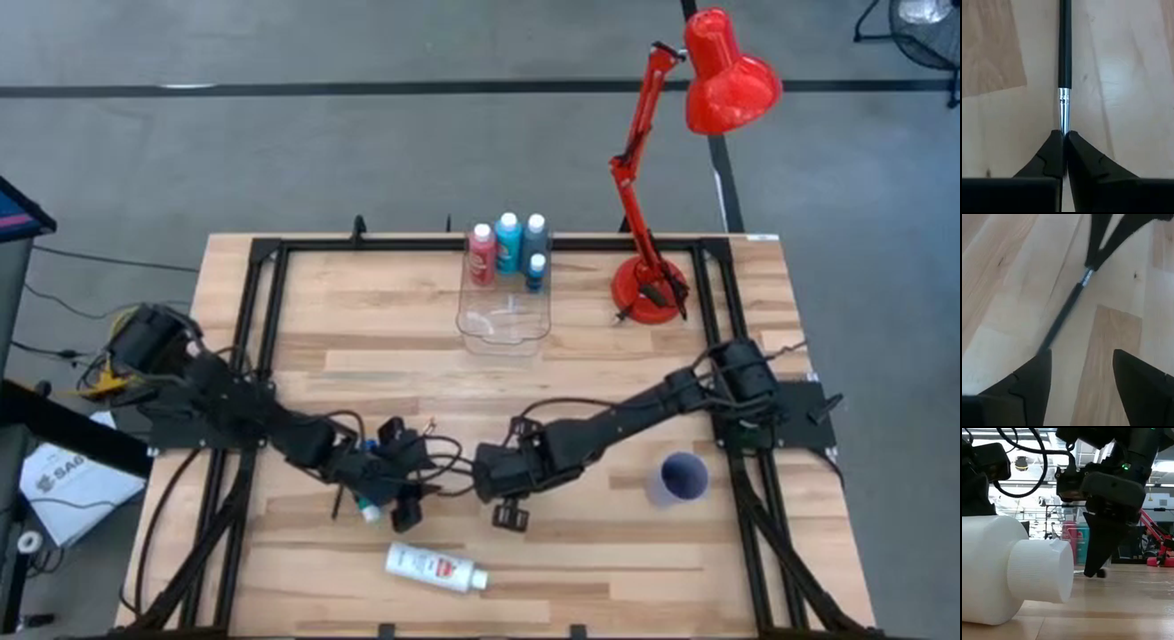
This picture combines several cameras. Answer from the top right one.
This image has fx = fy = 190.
In this image, which is closer: the spot at pixel <1092, 81> or the spot at pixel <1112, 165>?
the spot at pixel <1112, 165>
Please tell me the depth of the thin dark paintbrush at <1064, 47> as seen from the camera. Round it. Spell it out.
eleven centimetres
how far between the spot at pixel <972, 83> and the spot at pixel <1098, 39>
Round it. Spell it out.
eight centimetres
Q: distance between the thin dark paintbrush at <1064, 47> and the spot at pixel <1156, 92>? Round it. Spell it out.
six centimetres
Is the gap between the camera and the spot at pixel <972, 83> smaller than 6 centimetres? (Y/N)
N
Guess how far the spot at pixel <971, 43> is from the lens. Round it. Spell it out.
eleven centimetres
